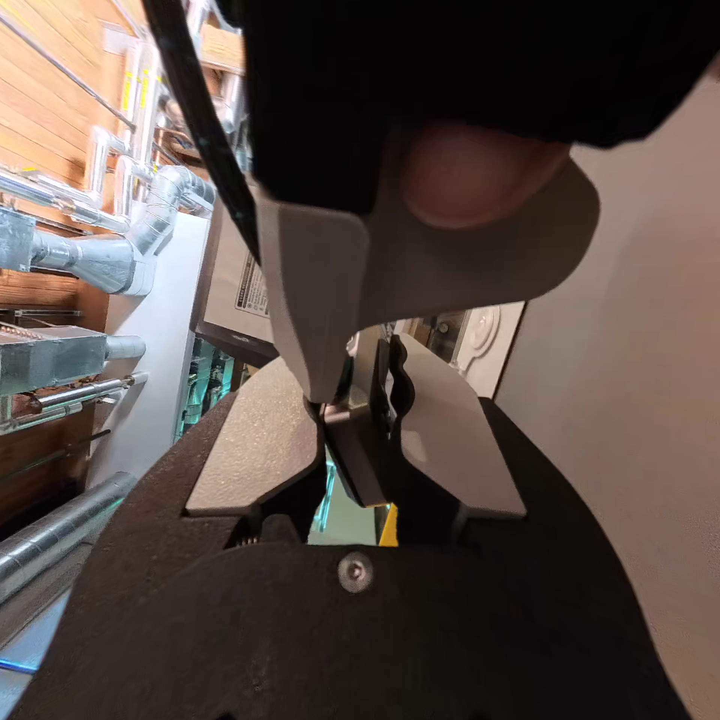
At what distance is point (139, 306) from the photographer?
8.929 feet

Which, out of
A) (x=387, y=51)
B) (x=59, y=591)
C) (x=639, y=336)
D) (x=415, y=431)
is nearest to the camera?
(x=387, y=51)

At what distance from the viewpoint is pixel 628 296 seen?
0.22 meters

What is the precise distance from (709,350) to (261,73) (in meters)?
0.24

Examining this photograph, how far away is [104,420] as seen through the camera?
2.88 metres

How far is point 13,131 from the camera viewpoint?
6.592 ft

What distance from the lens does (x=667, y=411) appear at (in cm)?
17.5

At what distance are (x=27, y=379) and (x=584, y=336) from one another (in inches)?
105.00

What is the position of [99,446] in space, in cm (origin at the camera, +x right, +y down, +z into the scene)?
(-251.5, 83.2, 292.2)

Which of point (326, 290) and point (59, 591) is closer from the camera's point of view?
point (326, 290)

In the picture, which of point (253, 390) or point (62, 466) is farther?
point (62, 466)

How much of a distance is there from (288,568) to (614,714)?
0.05m

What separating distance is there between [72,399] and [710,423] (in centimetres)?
293.4

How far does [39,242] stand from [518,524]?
268.6 centimetres

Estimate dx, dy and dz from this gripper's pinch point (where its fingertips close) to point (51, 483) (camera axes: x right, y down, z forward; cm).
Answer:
(-296.4, 119.2, 275.7)

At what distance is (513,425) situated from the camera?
0.08 metres

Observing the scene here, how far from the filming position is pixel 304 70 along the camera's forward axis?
31 mm

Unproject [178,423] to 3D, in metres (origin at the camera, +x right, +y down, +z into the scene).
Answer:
(-1.770, 0.616, 2.943)

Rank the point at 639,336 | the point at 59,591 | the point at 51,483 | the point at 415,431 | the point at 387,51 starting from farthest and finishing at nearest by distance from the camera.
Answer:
the point at 51,483 > the point at 59,591 > the point at 639,336 > the point at 415,431 > the point at 387,51

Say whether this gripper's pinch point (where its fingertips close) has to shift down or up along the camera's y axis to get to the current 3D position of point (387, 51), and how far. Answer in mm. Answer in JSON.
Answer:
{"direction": "up", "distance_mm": 23}

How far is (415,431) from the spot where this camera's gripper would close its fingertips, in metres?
0.07

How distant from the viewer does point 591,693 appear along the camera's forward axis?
1.51 inches

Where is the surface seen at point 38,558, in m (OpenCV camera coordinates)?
(-2.224, 1.377, 2.091)

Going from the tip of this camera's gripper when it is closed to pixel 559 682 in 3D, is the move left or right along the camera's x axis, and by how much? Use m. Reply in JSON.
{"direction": "right", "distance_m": 0.027}

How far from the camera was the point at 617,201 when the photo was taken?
0.26 meters

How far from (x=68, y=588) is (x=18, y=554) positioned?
2.889 feet

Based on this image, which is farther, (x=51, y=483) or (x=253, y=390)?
(x=51, y=483)
